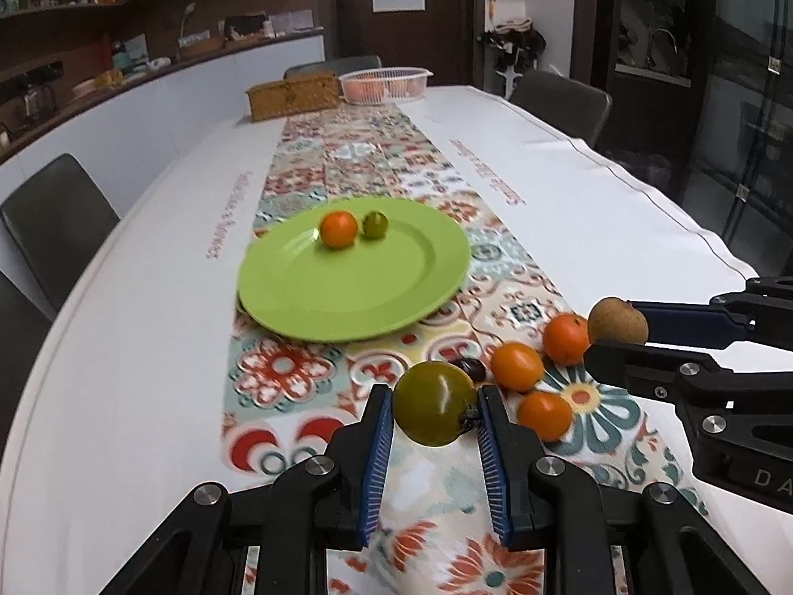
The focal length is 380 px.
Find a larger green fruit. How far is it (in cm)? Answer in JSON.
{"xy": [433, 401], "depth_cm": 11.0}
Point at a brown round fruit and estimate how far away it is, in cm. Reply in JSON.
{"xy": [614, 318], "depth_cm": 14.1}
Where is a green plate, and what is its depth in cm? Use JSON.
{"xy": [307, 290], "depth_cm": 32.6}
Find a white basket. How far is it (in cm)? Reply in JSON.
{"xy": [382, 85], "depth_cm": 90.3}
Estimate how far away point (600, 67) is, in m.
1.597
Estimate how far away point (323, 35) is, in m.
1.560
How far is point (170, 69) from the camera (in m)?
1.307
